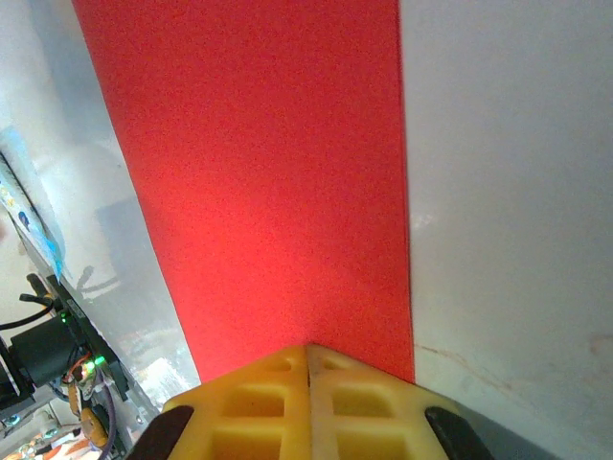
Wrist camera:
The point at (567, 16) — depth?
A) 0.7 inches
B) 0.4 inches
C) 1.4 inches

C)

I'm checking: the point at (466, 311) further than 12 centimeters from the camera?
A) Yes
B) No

B)

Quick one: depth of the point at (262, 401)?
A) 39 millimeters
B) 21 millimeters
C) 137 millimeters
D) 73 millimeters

D)

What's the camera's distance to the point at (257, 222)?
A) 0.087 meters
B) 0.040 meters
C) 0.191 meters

A)

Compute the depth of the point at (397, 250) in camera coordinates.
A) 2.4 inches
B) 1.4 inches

A)

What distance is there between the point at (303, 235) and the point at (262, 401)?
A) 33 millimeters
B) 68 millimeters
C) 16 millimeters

A)

